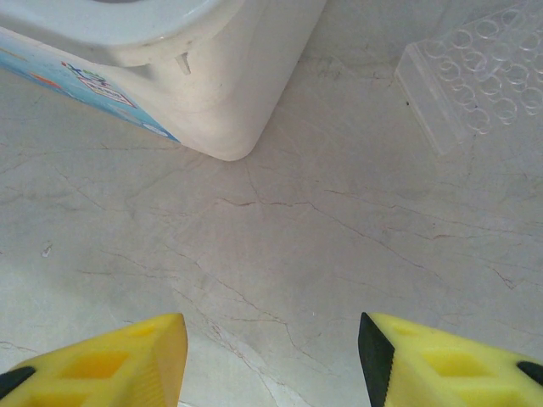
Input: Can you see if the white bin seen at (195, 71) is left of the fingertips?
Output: yes
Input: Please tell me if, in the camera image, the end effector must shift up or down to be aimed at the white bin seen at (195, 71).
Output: up
